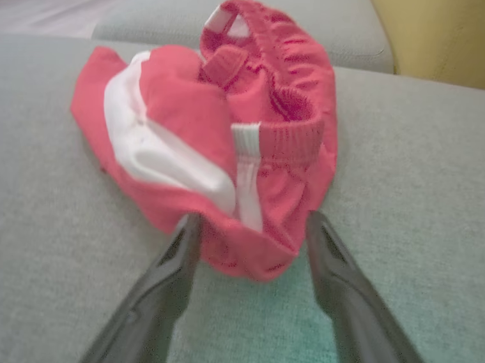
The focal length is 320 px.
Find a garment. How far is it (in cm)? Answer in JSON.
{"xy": [210, 129], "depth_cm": 13.1}
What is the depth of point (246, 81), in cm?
18.0
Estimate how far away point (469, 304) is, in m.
0.14
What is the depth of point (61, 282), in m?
0.14
